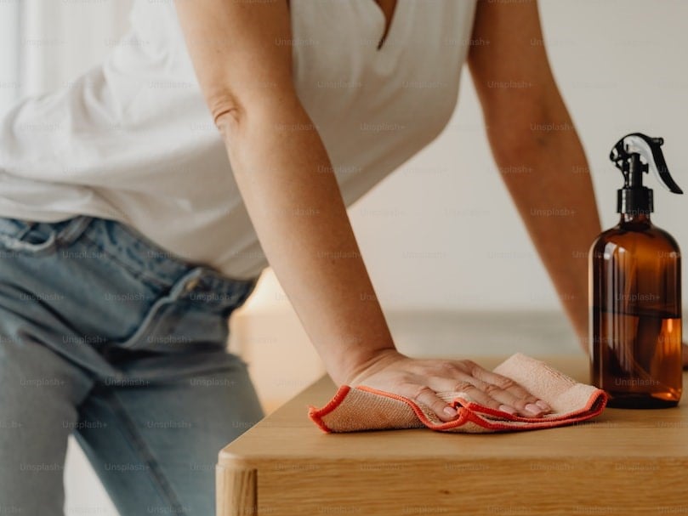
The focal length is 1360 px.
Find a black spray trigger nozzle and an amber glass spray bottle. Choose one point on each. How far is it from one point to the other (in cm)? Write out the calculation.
Black spray trigger nozzle: pixel (642, 161), depth ≈ 114.8 cm
Amber glass spray bottle: pixel (637, 291), depth ≈ 113.0 cm
Gap across the image ≈ 11.0 cm
Depth gap = 114.8 - 113.0 = 1.8 cm
Distance = sqrt(gap across the image^2 + depth gap^2) = sqrt(11.0^2 + 1.8^2) = 11.1 cm
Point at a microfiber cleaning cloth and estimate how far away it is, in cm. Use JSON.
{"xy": [469, 411], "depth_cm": 100.4}
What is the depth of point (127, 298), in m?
1.37
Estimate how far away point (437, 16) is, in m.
1.39
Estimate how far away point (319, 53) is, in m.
1.30
